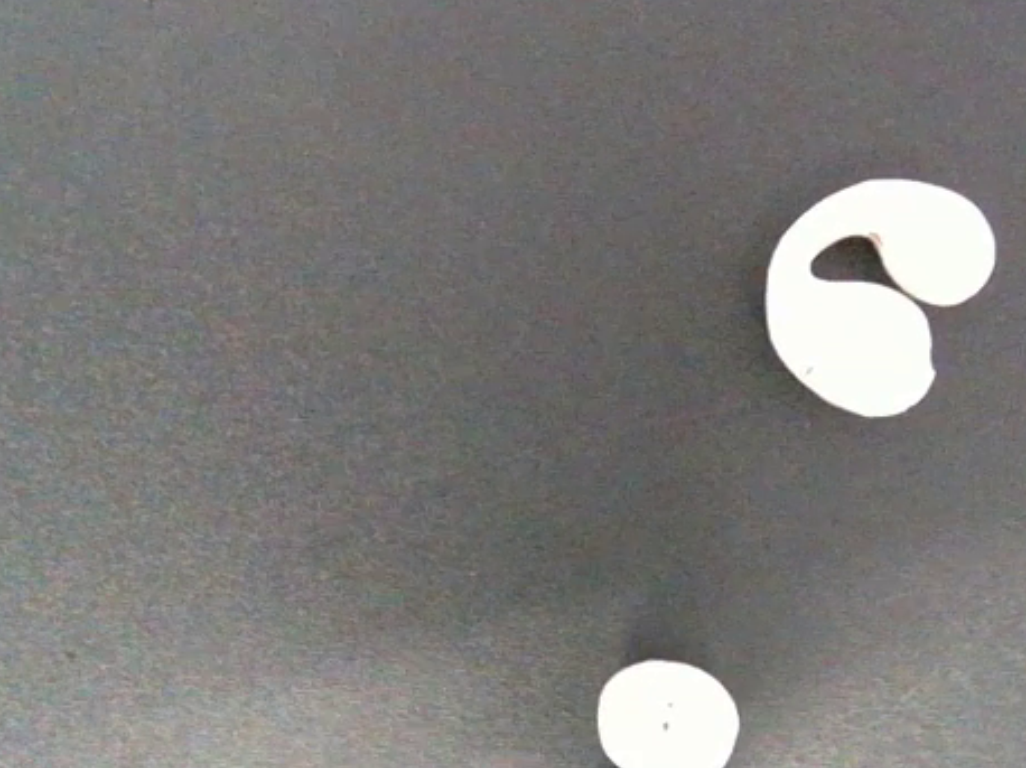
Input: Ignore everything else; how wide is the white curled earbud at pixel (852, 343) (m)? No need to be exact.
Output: 0.02 m
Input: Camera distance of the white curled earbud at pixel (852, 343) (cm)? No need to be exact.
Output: 11 cm
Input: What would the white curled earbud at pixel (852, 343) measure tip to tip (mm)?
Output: 28 mm
